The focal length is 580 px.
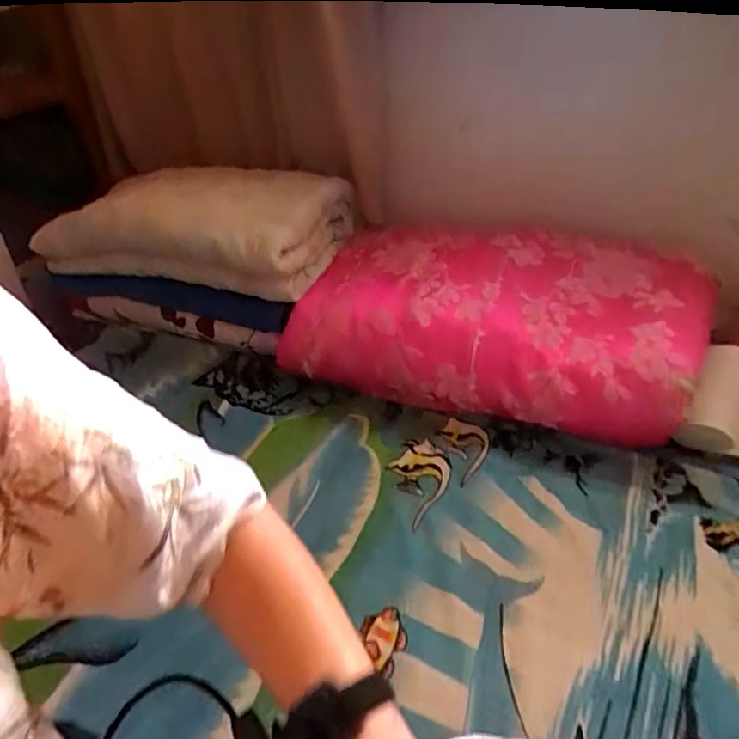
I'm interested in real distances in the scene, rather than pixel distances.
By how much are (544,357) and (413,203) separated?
0.43 m

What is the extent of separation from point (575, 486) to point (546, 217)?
43.0 cm

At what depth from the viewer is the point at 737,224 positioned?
0.92 meters

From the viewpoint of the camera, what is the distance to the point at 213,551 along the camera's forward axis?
36.0cm

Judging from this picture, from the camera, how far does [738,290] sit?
3.599 ft

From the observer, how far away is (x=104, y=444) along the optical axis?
0.941ft

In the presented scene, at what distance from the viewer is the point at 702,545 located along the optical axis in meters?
0.65

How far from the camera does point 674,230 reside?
37.83 inches

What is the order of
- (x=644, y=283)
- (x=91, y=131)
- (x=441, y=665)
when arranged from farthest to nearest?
(x=91, y=131) > (x=644, y=283) > (x=441, y=665)

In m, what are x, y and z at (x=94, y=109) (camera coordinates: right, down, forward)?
(-0.533, -0.505, 1.130)

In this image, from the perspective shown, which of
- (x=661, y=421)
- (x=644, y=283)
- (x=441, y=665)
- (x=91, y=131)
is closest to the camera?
(x=441, y=665)

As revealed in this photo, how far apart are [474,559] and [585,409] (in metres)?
0.23

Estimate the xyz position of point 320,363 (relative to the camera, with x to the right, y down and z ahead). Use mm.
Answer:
(-74, -8, 868)

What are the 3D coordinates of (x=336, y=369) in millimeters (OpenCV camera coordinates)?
(-49, 1, 866)

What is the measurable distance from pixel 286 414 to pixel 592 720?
53.4cm

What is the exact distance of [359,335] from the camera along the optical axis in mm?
845

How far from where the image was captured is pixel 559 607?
0.61 meters

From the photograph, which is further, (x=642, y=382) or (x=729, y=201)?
(x=729, y=201)

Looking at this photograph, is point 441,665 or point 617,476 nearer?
point 441,665

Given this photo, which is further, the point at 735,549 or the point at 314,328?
the point at 314,328

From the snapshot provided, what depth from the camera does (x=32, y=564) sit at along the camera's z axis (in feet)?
0.91

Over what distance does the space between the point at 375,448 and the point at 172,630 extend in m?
0.33

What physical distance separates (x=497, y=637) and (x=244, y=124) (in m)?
0.96
